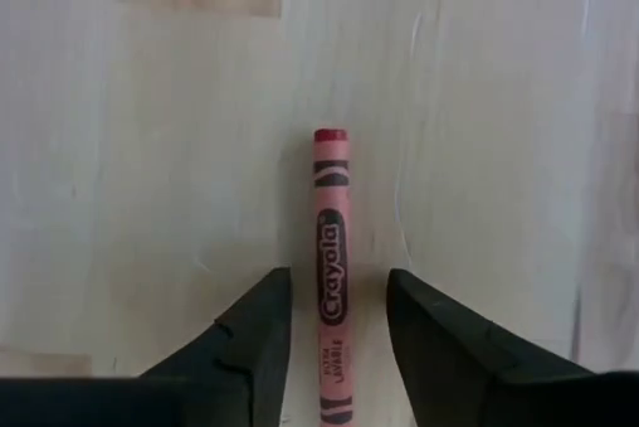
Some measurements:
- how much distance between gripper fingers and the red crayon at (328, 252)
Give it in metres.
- 0.016 m.
